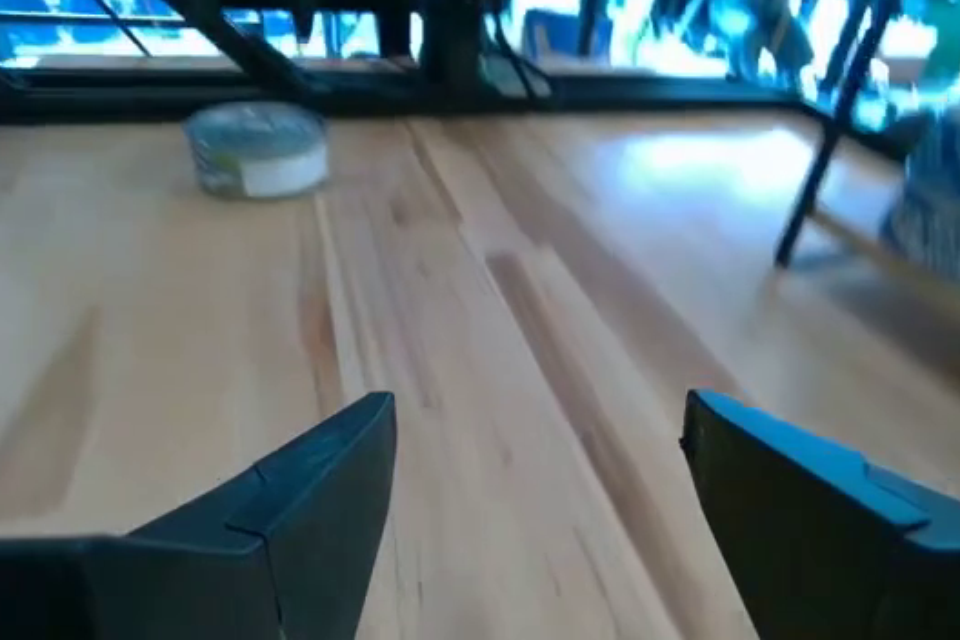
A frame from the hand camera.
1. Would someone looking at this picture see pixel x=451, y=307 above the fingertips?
yes
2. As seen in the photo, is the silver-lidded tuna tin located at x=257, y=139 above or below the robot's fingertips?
above
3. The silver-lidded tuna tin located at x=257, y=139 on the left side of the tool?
yes
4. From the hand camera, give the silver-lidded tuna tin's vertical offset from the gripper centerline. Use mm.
up by 31 millimetres
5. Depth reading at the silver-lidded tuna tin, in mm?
364 millimetres
